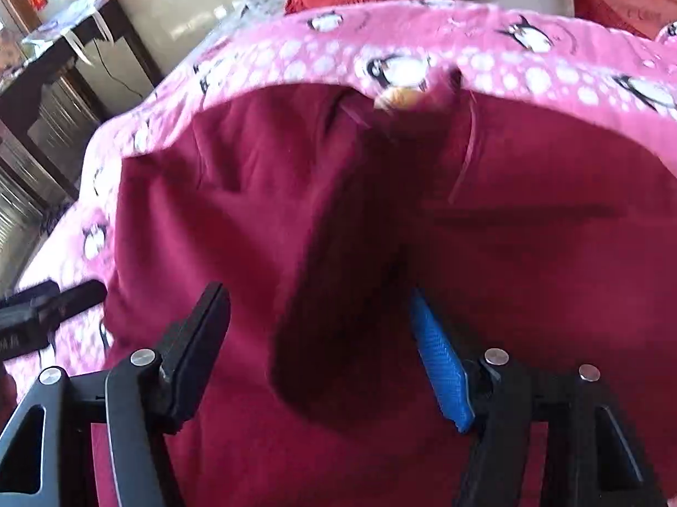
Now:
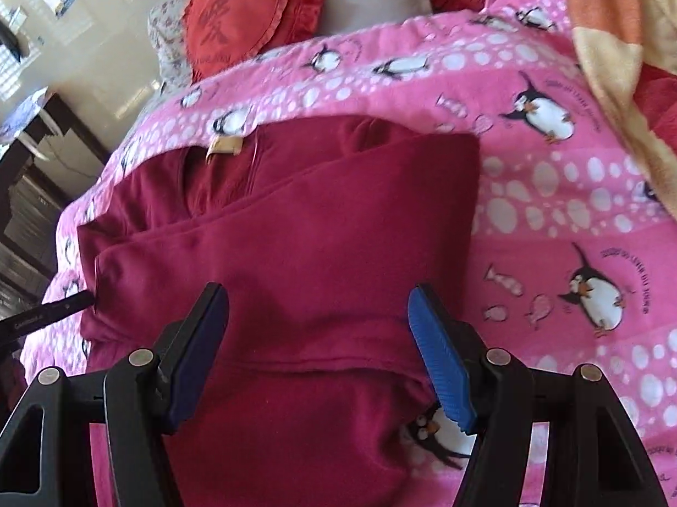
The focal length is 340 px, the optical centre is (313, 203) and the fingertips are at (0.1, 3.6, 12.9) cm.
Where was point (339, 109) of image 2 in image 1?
[584, 114]
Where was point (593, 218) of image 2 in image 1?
out of view
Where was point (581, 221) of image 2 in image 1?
out of view
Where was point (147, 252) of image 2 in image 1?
[226, 220]
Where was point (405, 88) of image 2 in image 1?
[660, 123]
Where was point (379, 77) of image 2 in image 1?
[629, 95]
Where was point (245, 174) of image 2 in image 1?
[461, 157]
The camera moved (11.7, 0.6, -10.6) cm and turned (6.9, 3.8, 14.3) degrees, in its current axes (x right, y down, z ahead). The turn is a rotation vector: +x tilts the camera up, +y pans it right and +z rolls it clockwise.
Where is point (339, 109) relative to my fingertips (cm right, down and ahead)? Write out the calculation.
In image 1: (584, 114)
Lens distortion: too large to triangulate
Depth by eye ≈ 27.5 cm
Right of the camera ≈ 2.2 cm
Down from the camera ≈ -7.9 cm
Offset = (right, down, depth) − fingertips = (2.2, -7.9, 27.5) − (0.1, 3.6, 12.9) = (2.1, -11.5, 14.6) cm
Would closing now pinch that exact spot? no
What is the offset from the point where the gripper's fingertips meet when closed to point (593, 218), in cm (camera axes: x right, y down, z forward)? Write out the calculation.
In image 1: out of view, so can't triangulate
Depth by eye ≈ 16.8 cm
Right of the camera ≈ 18.5 cm
Down from the camera ≈ 1.0 cm
Offset = (right, down, depth) − fingertips = (18.5, 1.0, 16.8) − (0.1, 3.6, 12.9) = (18.4, -2.6, 3.9) cm
Would closing now pinch that exact spot? no
